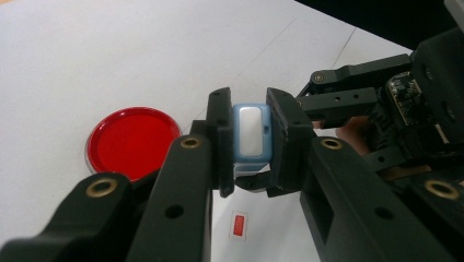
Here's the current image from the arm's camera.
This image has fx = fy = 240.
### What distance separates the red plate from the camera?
Approximately 203 millimetres.

